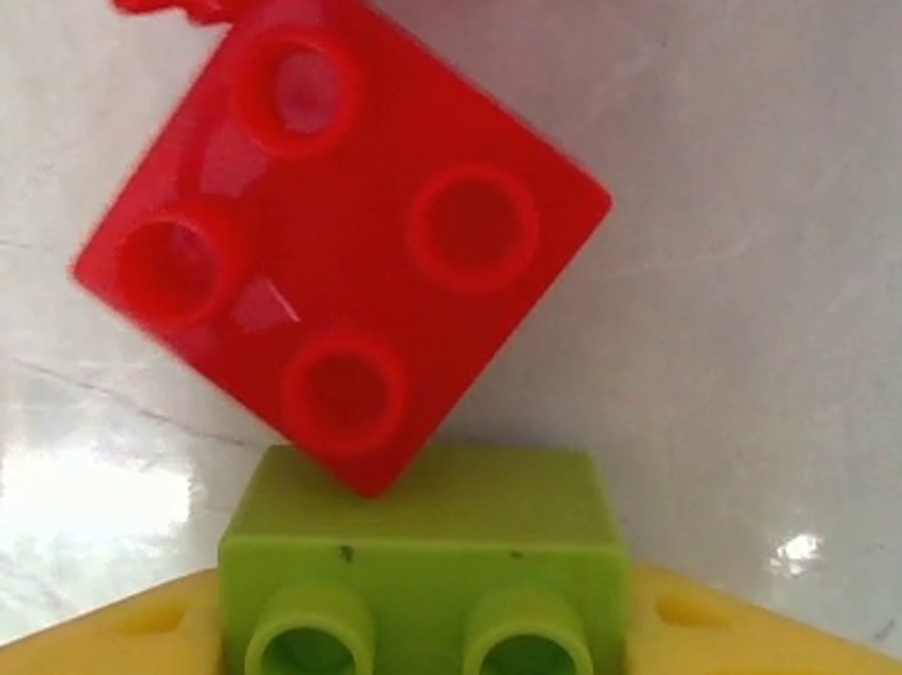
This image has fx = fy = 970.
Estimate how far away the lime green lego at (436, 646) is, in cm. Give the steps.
Real size ≈ 3.1 cm
Edges: (226, 646), (623, 646)
Size in pixels = 623 − 226 = 397 px
Distance from the camera = focal length × real size ÷ size in pixels = 970 × 3.1 ÷ 397 = 7.6 cm
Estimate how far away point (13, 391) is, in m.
0.101
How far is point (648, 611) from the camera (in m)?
0.079
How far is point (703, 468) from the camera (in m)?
0.094
